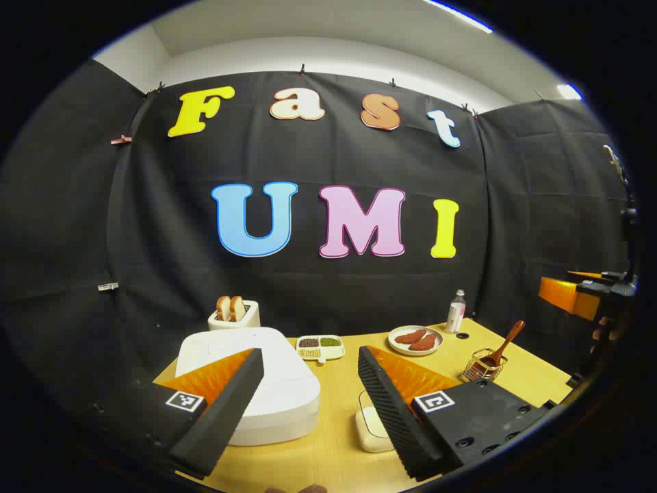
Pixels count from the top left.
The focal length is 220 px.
Is it pixel (305, 361) or pixel (285, 292) that's closer to the camera? Answer: Pixel (305, 361), I think.
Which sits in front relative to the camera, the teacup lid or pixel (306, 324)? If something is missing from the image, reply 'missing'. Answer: missing
If you stretched a string from the small bottle @ (456, 311) straight to pixel (335, 305), how long would it be (centimetres)? Roughly is fine. If something is missing from the image, reply 'missing'. Answer: Estimated: 50 cm.
Point to the toaster. If something is missing from the image, reply 'missing'. Answer: (235, 315)
